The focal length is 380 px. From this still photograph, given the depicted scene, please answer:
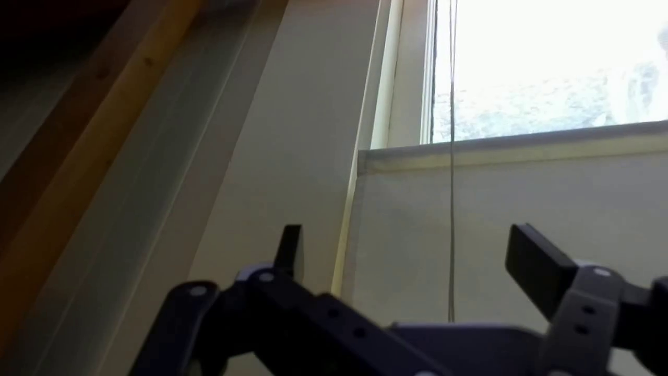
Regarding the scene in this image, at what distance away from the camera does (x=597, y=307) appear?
0.09m

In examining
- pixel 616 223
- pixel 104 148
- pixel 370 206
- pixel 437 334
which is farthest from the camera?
pixel 104 148

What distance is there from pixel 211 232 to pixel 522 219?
0.871 feet

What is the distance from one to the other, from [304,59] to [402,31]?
15.9 centimetres

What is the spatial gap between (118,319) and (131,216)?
0.410 ft

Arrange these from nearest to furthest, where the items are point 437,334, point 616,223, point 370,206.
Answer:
point 437,334, point 616,223, point 370,206

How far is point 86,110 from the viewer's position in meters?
0.38

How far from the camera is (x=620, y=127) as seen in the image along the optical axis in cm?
24.9

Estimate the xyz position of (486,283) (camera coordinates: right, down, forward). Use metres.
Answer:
(0.093, 0.058, 0.237)

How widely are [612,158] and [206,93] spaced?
47.1cm

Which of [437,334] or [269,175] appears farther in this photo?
[269,175]

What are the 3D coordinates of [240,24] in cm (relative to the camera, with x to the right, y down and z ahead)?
(-15.1, -26.1, 60.6)

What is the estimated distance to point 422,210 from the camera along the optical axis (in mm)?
276

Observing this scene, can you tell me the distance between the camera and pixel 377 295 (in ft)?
0.84

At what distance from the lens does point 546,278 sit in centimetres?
13.3

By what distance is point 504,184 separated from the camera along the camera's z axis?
0.26 meters

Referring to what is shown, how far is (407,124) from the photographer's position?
1.435 feet

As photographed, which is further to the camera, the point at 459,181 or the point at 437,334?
the point at 459,181

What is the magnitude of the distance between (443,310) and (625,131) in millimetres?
165

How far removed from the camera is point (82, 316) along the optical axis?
38.5 cm

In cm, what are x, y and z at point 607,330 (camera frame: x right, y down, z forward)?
(6.0, 3.1, 8.5)

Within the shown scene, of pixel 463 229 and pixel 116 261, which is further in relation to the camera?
pixel 116 261

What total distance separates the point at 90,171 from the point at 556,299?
386 mm
